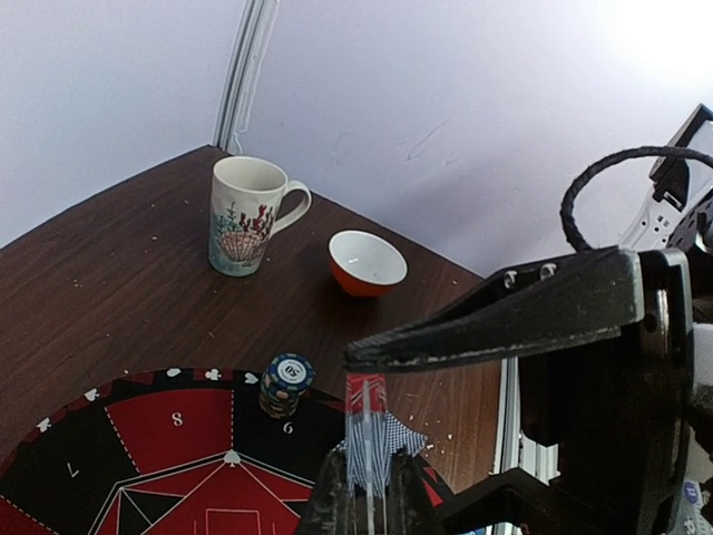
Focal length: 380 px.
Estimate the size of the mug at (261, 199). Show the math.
Real size ≈ 14.5 cm
Edge pixels: (258, 268), (263, 160)
Size in the image = √((263 - 258)² + (268 - 160)²) = 108 px
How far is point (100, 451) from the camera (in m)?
0.250
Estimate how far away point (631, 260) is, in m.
0.078
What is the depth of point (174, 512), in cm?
24.3
